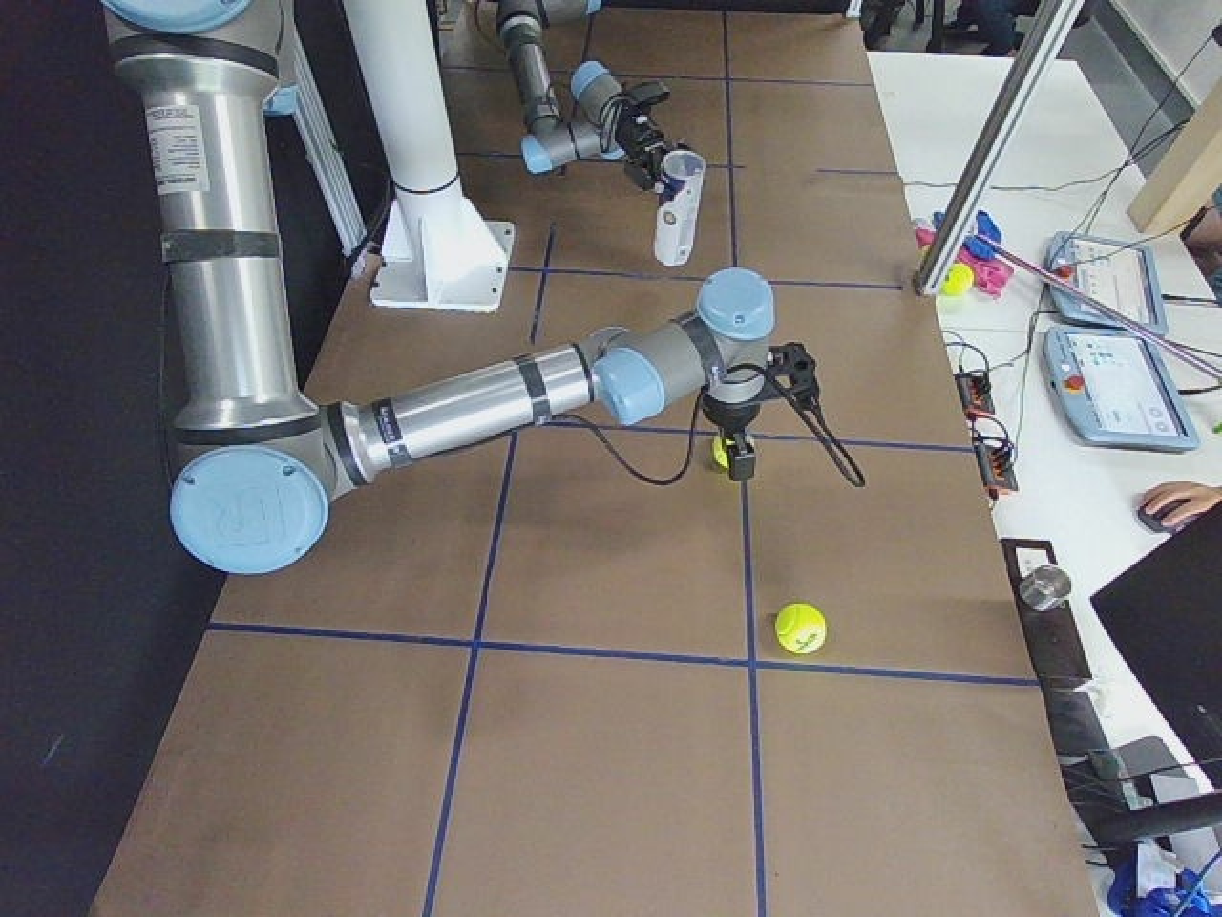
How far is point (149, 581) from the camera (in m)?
1.044
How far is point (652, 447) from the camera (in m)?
1.223
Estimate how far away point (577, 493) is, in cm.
116.6
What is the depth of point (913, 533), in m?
1.125
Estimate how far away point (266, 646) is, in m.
1.021
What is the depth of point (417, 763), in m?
0.932
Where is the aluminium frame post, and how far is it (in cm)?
(961, 214), 128.2 cm
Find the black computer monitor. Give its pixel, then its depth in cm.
(1161, 619), 89.7 cm
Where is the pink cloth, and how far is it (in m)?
(993, 276), 1.602 m
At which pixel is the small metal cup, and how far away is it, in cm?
(1041, 587), 108.0 cm
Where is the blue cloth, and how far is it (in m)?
(988, 230), 1.700 m
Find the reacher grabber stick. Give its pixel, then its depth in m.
(1194, 354), 1.430 m
